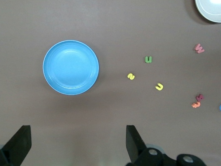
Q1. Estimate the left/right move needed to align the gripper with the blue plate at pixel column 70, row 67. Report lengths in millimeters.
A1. 58 millimeters left

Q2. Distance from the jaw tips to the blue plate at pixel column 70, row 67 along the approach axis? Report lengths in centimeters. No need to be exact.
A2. 43 centimeters

